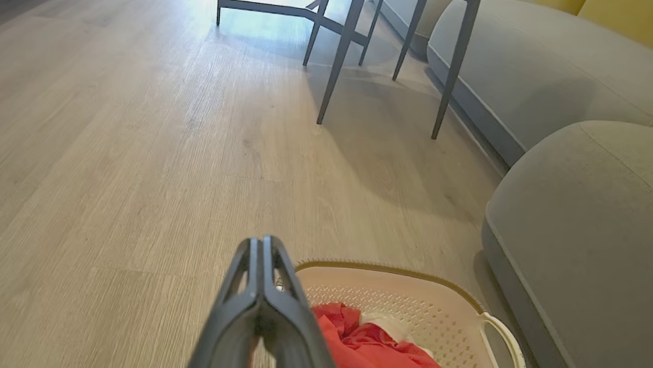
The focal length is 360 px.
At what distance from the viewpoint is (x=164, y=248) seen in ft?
2.11

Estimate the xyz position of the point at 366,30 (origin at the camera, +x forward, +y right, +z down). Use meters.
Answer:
(1.942, 0.199, -0.803)

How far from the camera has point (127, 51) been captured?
4.219 feet

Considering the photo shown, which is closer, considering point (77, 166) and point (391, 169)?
point (77, 166)

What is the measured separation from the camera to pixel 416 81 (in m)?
1.66

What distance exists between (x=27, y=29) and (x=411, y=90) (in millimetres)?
1590

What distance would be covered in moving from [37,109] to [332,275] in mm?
966

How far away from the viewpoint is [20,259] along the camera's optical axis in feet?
1.80

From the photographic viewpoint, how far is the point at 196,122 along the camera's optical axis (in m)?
1.01

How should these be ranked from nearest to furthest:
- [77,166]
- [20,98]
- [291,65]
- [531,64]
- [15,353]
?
[15,353], [77,166], [20,98], [531,64], [291,65]

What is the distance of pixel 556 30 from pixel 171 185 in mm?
1272

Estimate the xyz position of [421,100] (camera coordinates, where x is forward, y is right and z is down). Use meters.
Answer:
(1.498, 0.367, -0.330)

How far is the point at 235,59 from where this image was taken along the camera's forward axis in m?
1.43

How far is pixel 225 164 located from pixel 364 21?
1.49m

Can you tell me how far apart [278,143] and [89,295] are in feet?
2.08

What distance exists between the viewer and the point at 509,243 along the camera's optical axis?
687 millimetres

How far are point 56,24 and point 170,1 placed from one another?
0.64 meters

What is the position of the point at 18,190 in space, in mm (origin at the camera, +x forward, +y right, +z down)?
(664, -661, 10)

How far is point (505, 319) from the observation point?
71.3 cm

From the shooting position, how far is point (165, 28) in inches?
60.35

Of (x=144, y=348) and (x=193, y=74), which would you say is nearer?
(x=144, y=348)

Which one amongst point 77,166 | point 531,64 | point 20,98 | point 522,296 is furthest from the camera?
point 531,64

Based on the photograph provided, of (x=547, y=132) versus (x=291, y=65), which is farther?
(x=291, y=65)
